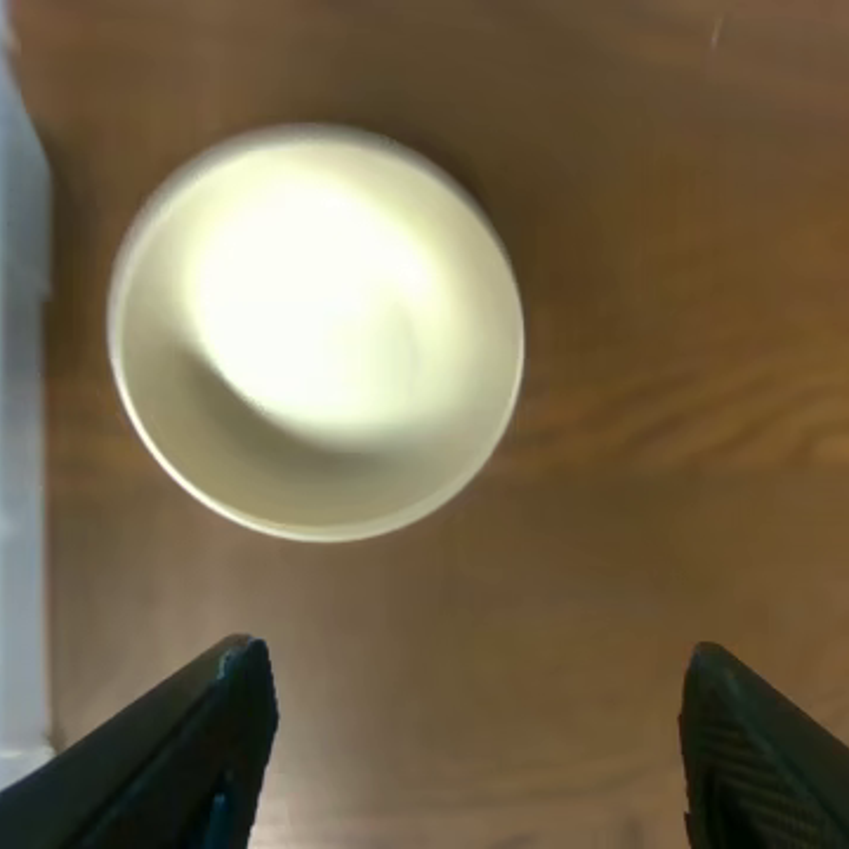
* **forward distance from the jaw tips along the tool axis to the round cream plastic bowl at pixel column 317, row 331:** 291 mm
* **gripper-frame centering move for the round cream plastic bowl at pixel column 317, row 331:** 76 mm to the left; 45 mm down
